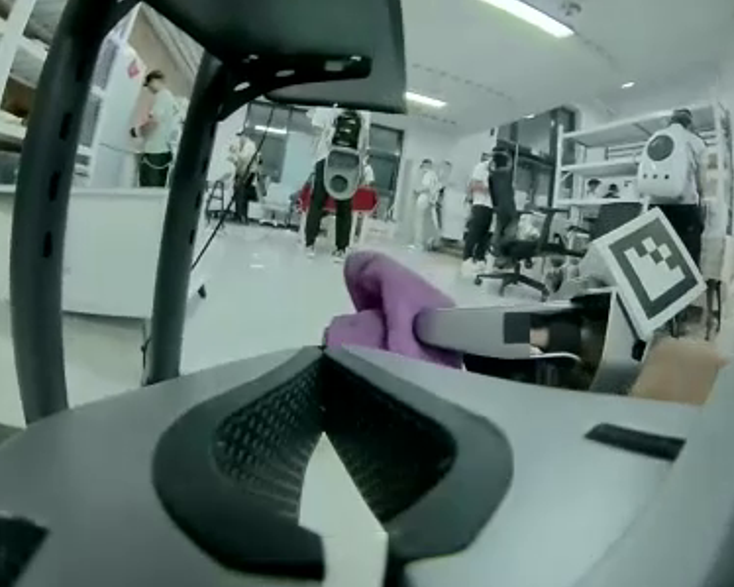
- estimated depth of the surface at column 487, row 277: 2.7 m.
- deeper of the surface at column 332, row 71 and the surface at column 587, row 136: The surface at column 587, row 136.
- camera-to-surface at column 132, row 106 distance: 1.7 m.
